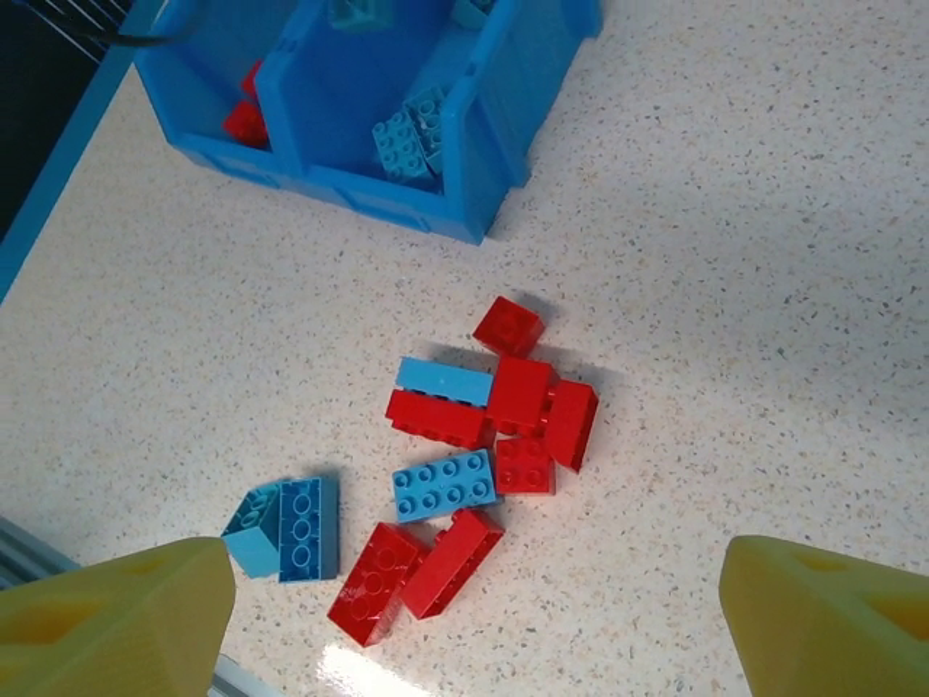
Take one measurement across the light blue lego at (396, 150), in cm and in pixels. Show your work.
Physical span ≈ 3.0 cm
Opposite edges: (381, 156), (418, 143)
Span in pixels = sqrt((418 - 381)^2 + (156 - 143)^2) = 39 px
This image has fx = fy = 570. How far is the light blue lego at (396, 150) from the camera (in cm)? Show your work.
Distance from the camera = focal length * physical span / span in pixels = 570 * 3.0 / 39 = 43.8 cm
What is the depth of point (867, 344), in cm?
30.5
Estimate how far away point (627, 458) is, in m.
0.329
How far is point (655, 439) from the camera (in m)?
0.327
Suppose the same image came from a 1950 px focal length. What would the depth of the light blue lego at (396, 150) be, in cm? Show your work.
Distance from the camera = focal length * physical span / span in pixels = 1950 * 3.0 / 39 = 150.0 cm
